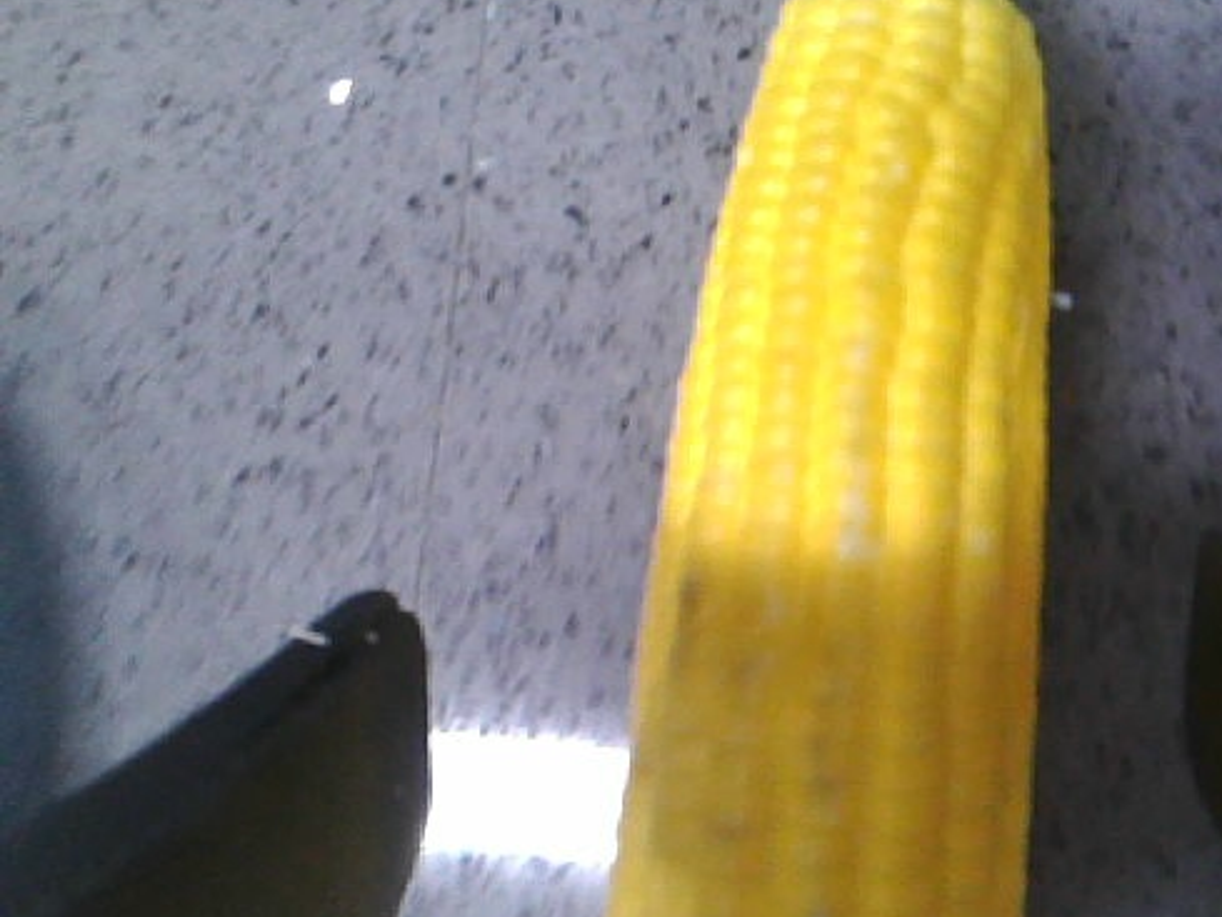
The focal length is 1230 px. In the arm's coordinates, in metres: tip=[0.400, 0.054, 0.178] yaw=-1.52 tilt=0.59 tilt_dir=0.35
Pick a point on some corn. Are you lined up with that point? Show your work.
Corn: pixel (830, 783)
Spot straight below the gripper: (846, 664)
Gap right in the picture ~ -0.003 m
Gap up in the picture ~ -0.011 m
Picture right, in the arm's axes = (cos(yaw), sin(yaw)) = (cos(-1.52), sin(-1.52)) = (0.051, -0.999)
Picture up, in the arm's axes = (-sin(yaw), cos(yaw)) = (0.999, 0.051)
Move = gap right * picture right + gap up * picture up = -0.003 * (0.051, -0.999) + (-0.011) * (0.999, 0.051) = (-0.011, 0.002) m
Goal = tip + move = (0.400, 0.054) + (-0.011, 0.002) = (0.389, 0.056) m
Length of the move = sqrt((-0.011)**2 + 0.002**2) = 0.011 m
Lined up (within 0.02 m)? 0.011 < 0.02, so yes
